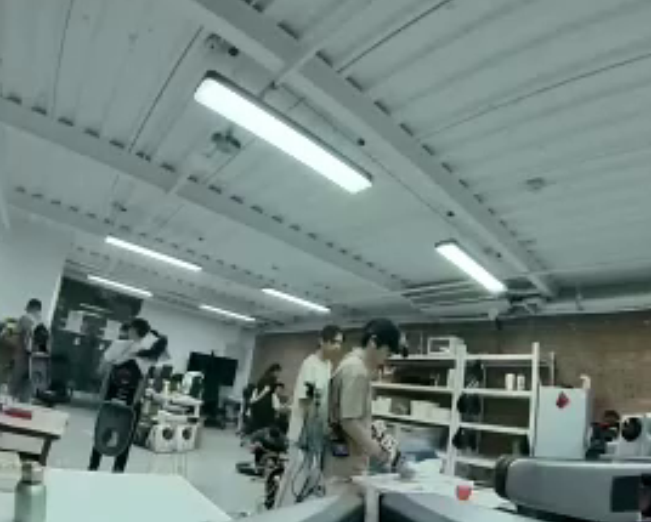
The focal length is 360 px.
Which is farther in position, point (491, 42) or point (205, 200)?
point (205, 200)

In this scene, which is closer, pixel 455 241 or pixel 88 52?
pixel 88 52

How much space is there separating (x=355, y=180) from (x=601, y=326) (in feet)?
11.45

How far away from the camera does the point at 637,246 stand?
9.692 feet

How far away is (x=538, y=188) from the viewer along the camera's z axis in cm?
262.2

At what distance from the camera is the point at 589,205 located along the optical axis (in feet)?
8.64

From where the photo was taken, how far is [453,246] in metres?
3.01

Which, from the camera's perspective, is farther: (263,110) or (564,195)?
(564,195)

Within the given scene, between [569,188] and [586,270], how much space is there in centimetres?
165.9

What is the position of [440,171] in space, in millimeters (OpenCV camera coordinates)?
(825, -671, 2588)

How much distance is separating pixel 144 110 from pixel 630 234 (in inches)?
167.98

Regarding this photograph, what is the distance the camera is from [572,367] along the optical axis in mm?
3618

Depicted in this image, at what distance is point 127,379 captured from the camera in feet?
9.16

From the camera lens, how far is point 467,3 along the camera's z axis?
4.887ft

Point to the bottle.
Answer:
(27, 498)

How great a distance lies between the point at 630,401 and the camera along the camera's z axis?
3.02 meters

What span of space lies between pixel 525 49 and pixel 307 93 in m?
1.16

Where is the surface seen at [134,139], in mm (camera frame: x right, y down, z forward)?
(-1602, -1048, 2949)
